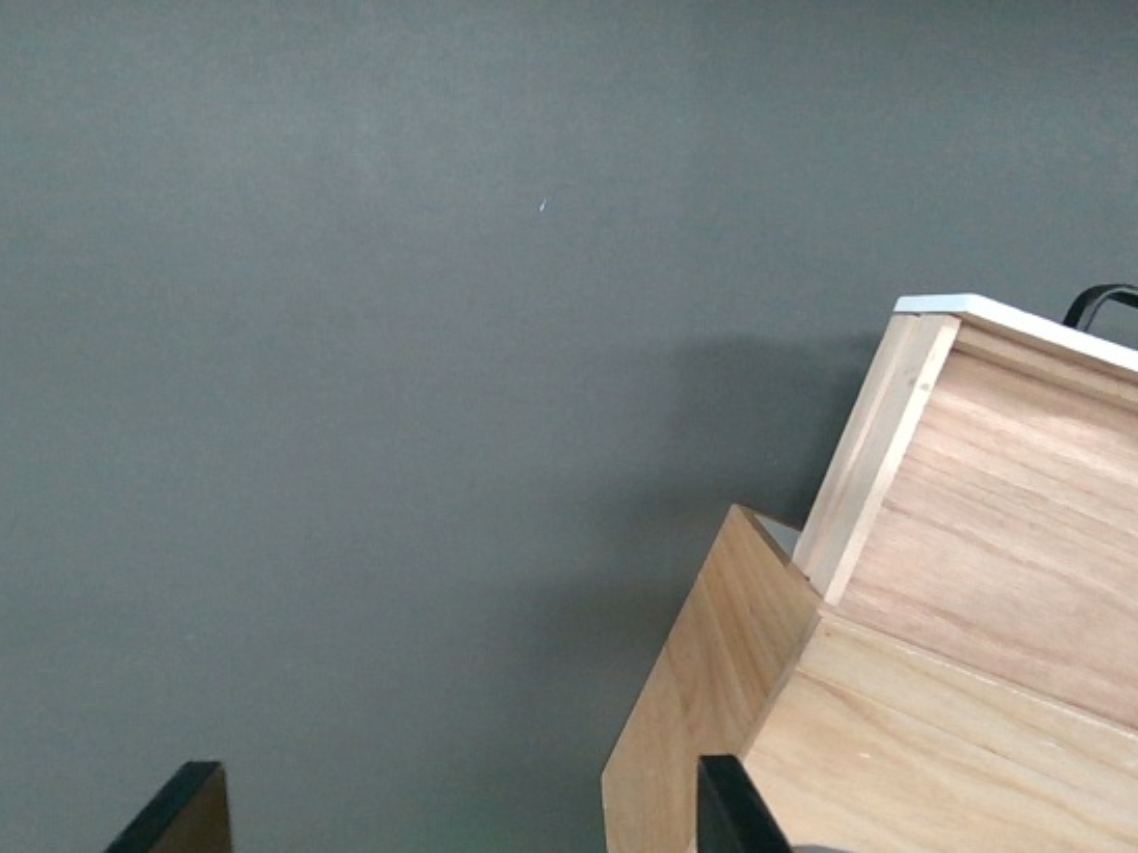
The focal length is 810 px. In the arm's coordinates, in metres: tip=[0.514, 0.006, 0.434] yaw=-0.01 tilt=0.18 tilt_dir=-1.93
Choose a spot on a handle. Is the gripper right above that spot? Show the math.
Handle: at (1130, 295)
Spot straight below the gripper: (539, 439)
Offset right in the image ≈ 0.313 m
Offset up in the image ≈ 0.098 m
Image right, in the arm's axes = (cos(yaw), sin(yaw)) = (cos(-0.01), sin(-0.01)) = (1.000, -0.010)
Image up, in the arm's axes = (-sin(yaw), cos(yaw)) = (0.010, 1.000)
Move = offset right × image right + offset up × image up = 0.313 × (1.000, -0.010) + 0.098 × (0.010, 1.000) = (0.314, 0.095) m
Goal = tip + move = (0.514, 0.006) + (0.314, 0.095) = (0.828, 0.101) m
Length of the move = √(0.314² + 0.095²) = 0.328 m
Lined up (within 0.02 m)? 0.328 ≥ 0.02, so no
